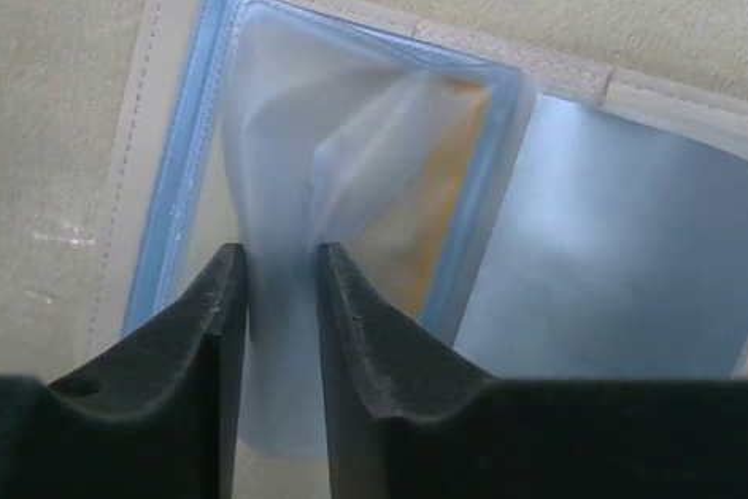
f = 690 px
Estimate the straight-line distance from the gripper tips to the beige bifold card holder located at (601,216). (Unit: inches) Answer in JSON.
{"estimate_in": 2.9}
